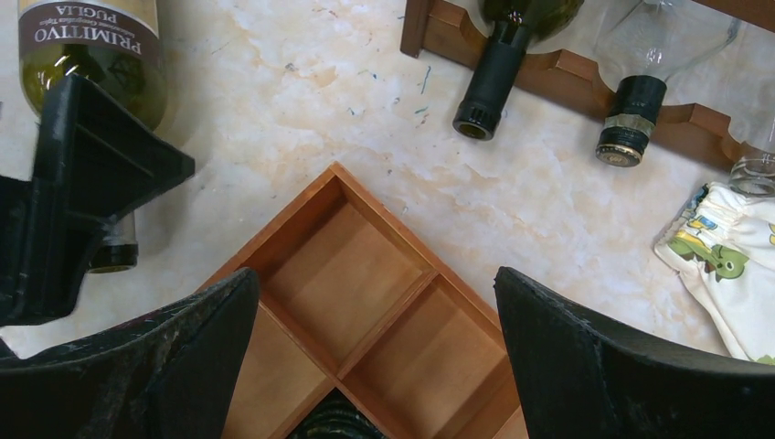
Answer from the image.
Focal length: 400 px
Which would survive longer if the image were gradually cropped from the right: the brown label at column 90, row 23 or the wine bottle at column 668, row 34? Answer: the brown label
If this photo were placed immediately to the left of another photo, would the brown label at column 90, row 23 be closer to the join than to this photo's outer edge? Answer: no
To drop the wine bottle at column 668, row 34 out of the shot soonest, which way should the camera pan, right or left? Answer: left
If the centre marker had to be moved to sit on the wine rack at column 557, row 77, should the marker go right or left? Answer: right
